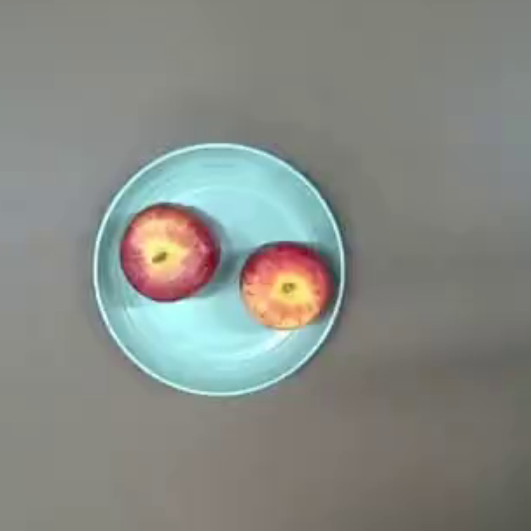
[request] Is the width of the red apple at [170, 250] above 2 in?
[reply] Yes.
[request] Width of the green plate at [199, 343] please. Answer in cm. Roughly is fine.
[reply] My estimate is 20 cm.
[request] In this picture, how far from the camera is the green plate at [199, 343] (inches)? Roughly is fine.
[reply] Close to 22 in.
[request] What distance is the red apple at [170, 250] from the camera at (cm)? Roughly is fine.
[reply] Maybe 49 cm.
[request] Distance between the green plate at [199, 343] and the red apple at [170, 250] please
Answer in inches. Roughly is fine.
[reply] Roughly 4 in in a straight line.
